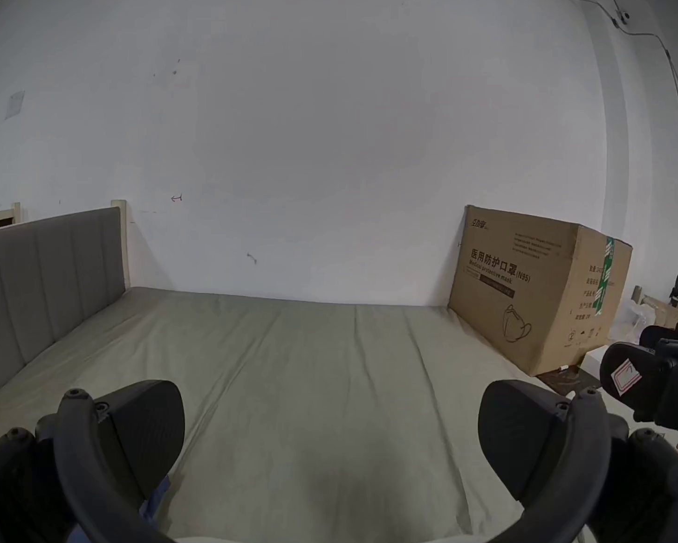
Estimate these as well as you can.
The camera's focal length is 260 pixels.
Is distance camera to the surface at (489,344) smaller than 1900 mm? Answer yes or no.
Yes.
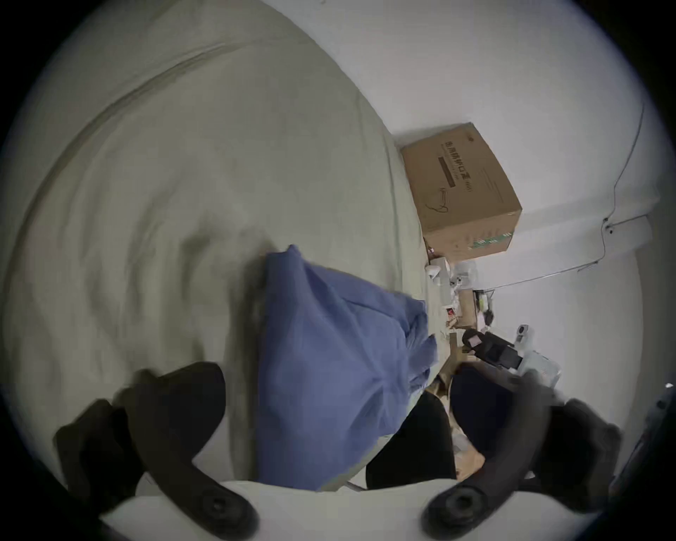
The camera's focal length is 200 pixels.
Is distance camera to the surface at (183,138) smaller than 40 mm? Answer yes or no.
No.
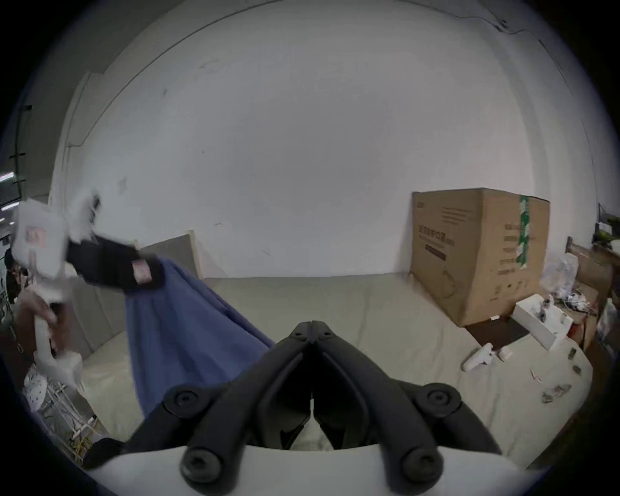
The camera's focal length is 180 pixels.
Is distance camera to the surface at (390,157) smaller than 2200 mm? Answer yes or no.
Yes.
